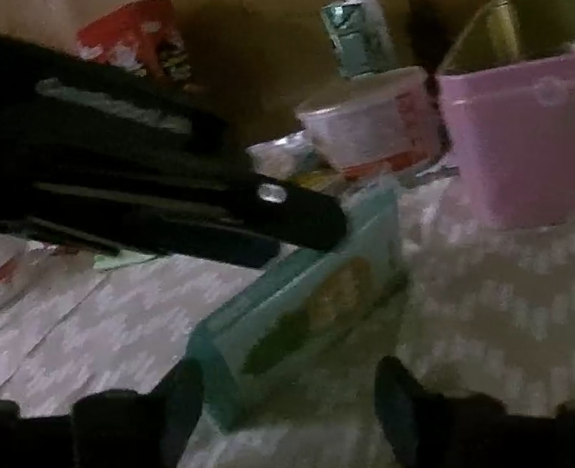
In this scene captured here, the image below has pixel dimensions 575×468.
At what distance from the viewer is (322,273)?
0.591 ft

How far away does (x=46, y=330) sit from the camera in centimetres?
31.0

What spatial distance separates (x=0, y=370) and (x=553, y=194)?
0.301 m

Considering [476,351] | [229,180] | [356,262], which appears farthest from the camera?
[356,262]

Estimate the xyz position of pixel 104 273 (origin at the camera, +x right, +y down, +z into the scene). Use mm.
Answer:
(-125, 27, 363)

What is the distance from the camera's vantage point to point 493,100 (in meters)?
0.203

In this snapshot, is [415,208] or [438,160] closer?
[415,208]

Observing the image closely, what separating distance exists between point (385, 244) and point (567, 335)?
2.89 inches

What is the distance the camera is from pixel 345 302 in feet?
0.637

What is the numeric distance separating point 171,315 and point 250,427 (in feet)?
0.345

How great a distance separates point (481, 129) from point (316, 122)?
13.7cm

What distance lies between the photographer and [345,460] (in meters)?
0.149

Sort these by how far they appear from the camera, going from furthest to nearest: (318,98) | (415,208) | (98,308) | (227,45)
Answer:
(227,45)
(318,98)
(98,308)
(415,208)

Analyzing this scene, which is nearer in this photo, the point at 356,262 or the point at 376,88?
the point at 356,262

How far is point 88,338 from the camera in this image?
28.0cm

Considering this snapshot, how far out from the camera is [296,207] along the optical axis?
14.4cm

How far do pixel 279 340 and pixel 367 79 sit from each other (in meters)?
0.231

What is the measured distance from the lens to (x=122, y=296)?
31.5 cm

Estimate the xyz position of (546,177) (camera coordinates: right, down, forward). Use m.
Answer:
(0.105, -0.023, 0.207)

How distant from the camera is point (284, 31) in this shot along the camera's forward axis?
57.4cm

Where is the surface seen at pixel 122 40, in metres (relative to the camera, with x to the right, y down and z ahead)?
(-0.167, -0.196, 0.519)

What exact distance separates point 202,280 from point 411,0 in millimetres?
378

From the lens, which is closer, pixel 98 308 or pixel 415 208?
pixel 415 208
